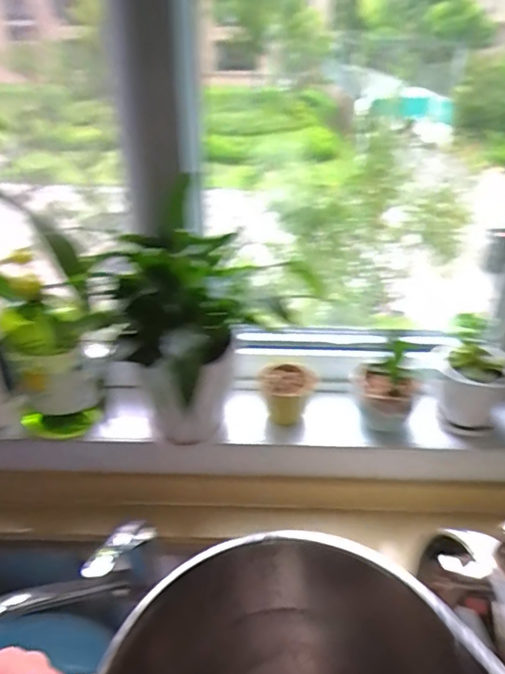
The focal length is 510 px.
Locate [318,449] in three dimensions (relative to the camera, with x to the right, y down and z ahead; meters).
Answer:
(0.096, 0.164, 0.739)

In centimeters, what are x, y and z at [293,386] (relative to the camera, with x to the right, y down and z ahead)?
(6.0, 7.3, 74.3)

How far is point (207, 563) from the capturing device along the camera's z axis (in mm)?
262

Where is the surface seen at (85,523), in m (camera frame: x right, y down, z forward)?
(-0.251, 0.280, 0.762)

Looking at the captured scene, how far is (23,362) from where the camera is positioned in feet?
2.199

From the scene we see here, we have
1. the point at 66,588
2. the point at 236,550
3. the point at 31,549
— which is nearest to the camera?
the point at 236,550

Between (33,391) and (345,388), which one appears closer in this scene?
(33,391)

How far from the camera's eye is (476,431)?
2.451ft

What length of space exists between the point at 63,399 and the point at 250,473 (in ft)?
0.951

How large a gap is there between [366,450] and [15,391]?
20.72 inches

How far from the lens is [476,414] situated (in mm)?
756

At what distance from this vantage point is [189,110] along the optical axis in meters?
0.702

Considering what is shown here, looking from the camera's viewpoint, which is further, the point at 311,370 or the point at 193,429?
the point at 311,370

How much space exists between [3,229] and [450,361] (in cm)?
71.0

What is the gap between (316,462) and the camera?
2.434 ft

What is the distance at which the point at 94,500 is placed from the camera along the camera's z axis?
757 millimetres

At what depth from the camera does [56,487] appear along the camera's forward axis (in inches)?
29.75

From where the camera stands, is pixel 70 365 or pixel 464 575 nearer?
pixel 464 575

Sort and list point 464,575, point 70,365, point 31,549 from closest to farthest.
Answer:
point 464,575, point 70,365, point 31,549

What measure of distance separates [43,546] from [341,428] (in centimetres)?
48.5

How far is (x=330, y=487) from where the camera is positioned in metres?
0.749

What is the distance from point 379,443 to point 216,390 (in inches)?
10.17

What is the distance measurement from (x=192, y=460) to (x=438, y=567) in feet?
1.175
